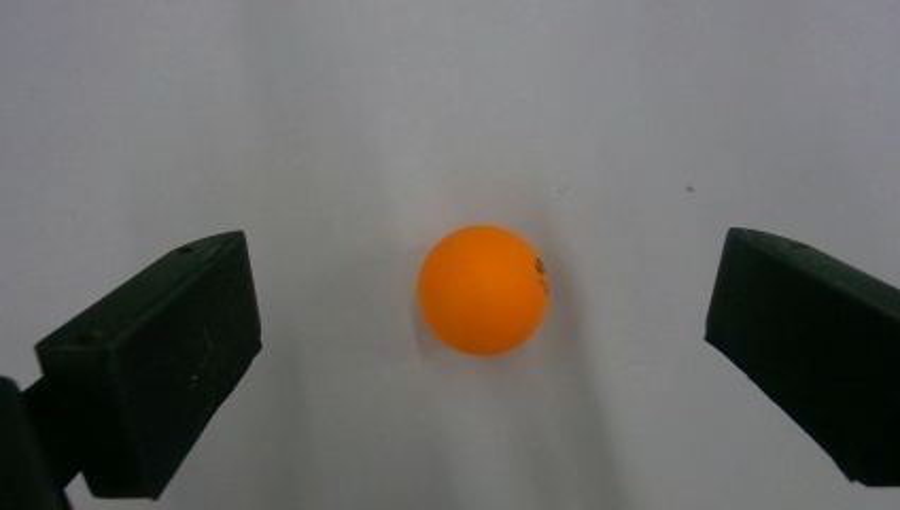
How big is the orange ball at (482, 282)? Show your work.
True span ≈ 3.8 cm
Endpoints: (482, 226), (482, 353)
Span in pixels = 353 − 226 = 127 px
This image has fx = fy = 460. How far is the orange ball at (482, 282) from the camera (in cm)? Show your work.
Distance = focal length × true span / span in pixels = 460 × 3.8 / 127 = 13.8 cm
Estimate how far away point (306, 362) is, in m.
0.163
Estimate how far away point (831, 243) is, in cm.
16.4
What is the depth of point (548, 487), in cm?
15.4
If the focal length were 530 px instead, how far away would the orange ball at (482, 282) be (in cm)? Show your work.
Distance = focal length × true span / span in pixels = 530 × 3.8 / 127 = 15.9 cm
